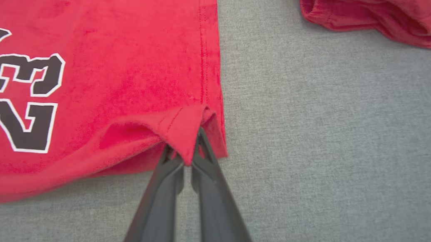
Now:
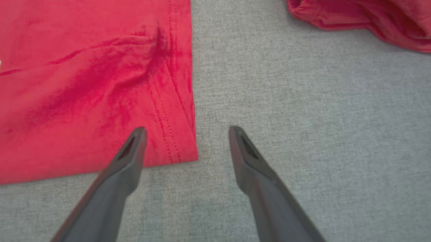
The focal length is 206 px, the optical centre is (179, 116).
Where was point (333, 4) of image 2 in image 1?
[342, 9]
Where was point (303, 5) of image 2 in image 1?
[315, 10]
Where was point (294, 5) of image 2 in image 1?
[307, 10]
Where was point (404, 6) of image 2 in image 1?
[405, 7]
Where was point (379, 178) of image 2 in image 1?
[388, 158]
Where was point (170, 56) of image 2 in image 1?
[201, 56]
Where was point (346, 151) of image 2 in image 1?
[357, 134]
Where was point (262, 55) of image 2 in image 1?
[280, 54]
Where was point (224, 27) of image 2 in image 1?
[246, 31]
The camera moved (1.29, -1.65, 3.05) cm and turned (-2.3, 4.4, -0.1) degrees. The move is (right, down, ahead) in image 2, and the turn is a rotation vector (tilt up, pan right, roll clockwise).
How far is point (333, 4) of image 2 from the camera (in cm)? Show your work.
In image 1: (342, 9)
Lens distortion: too large to triangulate
Depth by eye ~ 15.0 cm
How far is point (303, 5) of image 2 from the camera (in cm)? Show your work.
In image 1: (315, 10)
Lens distortion: small
Corrected for the turn = (315, 10) rotated by (2.3, -4.4, 0.1) degrees = (296, 5)
Shift in x = 296 - 303 = -7 px, too small to triangulate
Depth by eye ~ 15.1 cm
